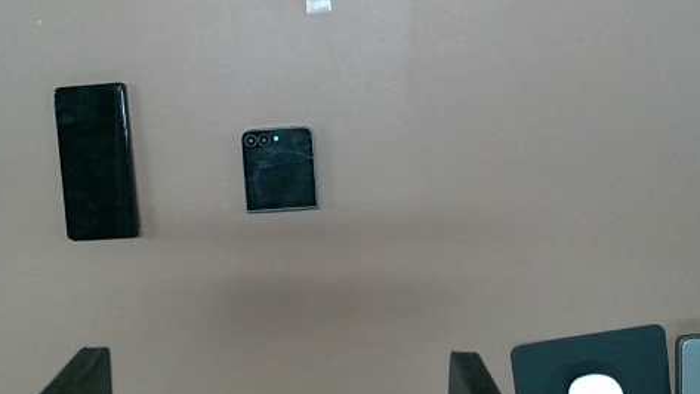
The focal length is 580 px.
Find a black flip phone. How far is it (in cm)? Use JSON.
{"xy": [95, 147], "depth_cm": 57.8}
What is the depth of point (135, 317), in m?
0.602
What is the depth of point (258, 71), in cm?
57.6
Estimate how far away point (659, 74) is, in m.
0.570
